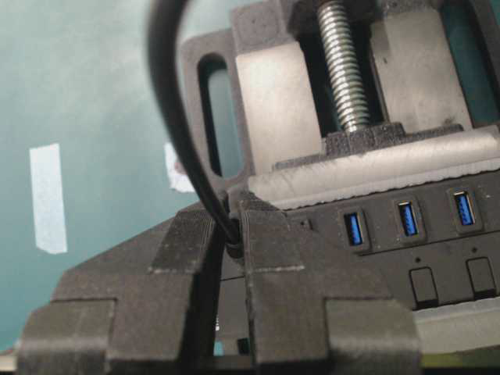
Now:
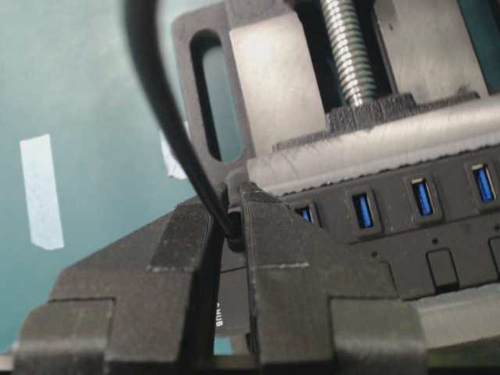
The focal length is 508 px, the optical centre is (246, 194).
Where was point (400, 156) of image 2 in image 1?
[389, 180]
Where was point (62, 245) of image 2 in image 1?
[65, 250]
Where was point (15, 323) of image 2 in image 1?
[16, 322]
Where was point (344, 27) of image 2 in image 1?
[342, 59]
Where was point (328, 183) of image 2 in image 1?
[322, 202]
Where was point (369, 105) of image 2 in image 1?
[362, 132]
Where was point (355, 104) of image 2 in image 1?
[350, 130]
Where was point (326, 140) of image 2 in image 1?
[322, 162]
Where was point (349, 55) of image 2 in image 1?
[346, 84]
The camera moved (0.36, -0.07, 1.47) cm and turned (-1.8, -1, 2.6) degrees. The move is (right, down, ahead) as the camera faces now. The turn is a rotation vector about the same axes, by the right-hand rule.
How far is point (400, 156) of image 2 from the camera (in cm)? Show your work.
In image 1: (389, 180)
Lens distortion: small
With the camera's turn undone = (389, 180) rotated by (1.8, 1, -2.6) degrees = (398, 157)
Disparity in x = 398 - 400 = -2 px, too small to triangulate
Estimated depth ≈ 18.3 cm
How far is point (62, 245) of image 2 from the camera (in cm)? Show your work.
In image 1: (65, 250)
Lens distortion: small
With the camera's turn undone = (65, 250) rotated by (1.8, 1, -2.6) degrees = (78, 241)
Disparity in x = 78 - 62 = 16 px
Pixels from centre = 78 - 246 = -168 px
Depth = (focal length * move right - pixels from centre * move ahead) / disparity = (508 * 0.36 - (-168) * 1.47) / 16 = (182.88 - (-246.96)) / 16 = 429.84 / 16 = 26.9 cm
